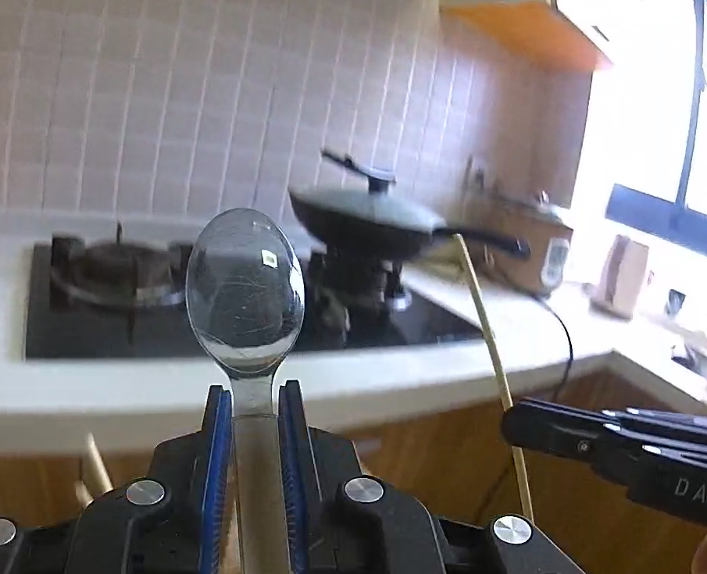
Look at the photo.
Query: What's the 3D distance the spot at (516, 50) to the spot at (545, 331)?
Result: 888 millimeters
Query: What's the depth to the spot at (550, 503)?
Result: 1071 millimeters
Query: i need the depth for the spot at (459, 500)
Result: 838 millimeters
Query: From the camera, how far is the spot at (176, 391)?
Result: 426 millimeters
